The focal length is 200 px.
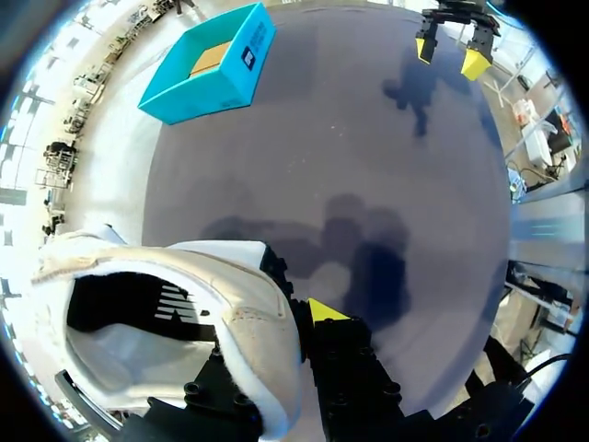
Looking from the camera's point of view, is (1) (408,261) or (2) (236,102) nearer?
(1) (408,261)

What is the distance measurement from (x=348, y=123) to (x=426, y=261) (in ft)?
0.984

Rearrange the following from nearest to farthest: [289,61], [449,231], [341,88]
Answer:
[449,231], [341,88], [289,61]

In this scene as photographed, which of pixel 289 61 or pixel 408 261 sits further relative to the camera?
pixel 289 61

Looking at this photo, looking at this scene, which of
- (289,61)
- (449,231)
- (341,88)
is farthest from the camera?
(289,61)

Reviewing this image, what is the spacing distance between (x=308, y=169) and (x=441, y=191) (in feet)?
0.858

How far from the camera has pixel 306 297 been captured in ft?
1.107

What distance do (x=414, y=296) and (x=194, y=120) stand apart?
66.2 cm

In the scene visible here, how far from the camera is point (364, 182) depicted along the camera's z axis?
1.059ft

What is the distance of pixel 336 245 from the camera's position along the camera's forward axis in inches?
12.99

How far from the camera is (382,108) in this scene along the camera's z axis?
12.47 inches

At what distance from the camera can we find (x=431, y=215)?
291 millimetres

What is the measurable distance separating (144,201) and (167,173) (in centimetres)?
12.5

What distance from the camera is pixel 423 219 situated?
0.965ft

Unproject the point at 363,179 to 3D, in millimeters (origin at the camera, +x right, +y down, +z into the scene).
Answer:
(126, -82, 323)

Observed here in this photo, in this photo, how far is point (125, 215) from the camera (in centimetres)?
49.1

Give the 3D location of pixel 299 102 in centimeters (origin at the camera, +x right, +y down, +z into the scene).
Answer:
(1.4, -26.3, 35.8)

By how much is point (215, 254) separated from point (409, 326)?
14.43 inches

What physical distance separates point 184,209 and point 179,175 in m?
0.094

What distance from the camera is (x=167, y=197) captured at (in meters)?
0.431

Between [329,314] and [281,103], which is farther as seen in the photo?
[281,103]

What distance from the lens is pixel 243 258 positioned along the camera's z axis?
0.120m

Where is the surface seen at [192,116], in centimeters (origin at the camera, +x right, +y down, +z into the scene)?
(-27.5, -29.9, 42.2)
